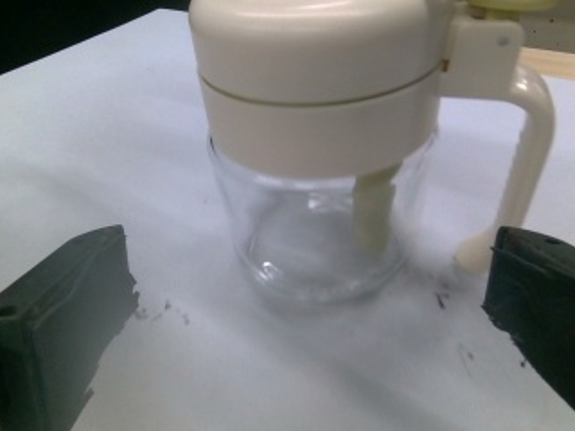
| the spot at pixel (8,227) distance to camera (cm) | 21.7 |
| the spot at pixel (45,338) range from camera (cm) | 5.8 |
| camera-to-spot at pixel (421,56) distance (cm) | 10.1 |
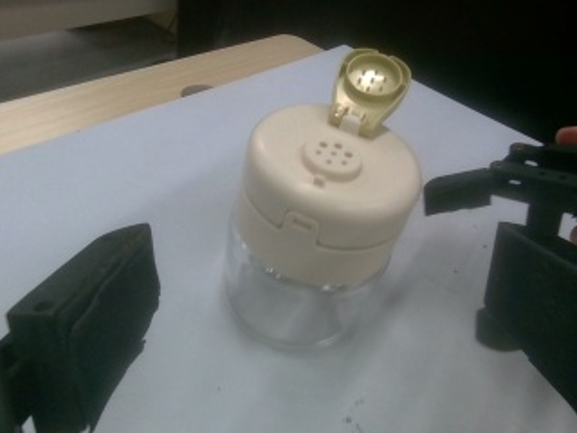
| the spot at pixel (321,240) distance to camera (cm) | 15.4 |
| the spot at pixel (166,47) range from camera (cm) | 179.1 |
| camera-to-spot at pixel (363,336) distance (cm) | 23.9 |
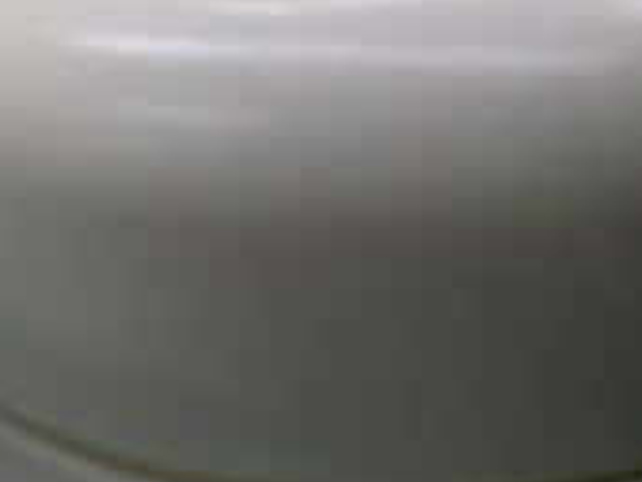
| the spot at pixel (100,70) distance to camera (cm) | 4.7 |
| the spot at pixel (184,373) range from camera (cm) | 5.0 |
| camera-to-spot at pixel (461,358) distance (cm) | 4.9 |
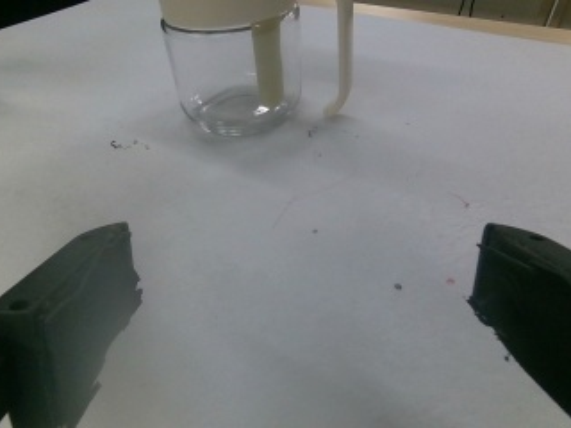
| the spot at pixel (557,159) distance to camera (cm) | 22.3 |
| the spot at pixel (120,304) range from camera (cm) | 8.0 |
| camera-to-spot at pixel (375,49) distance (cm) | 35.2 |
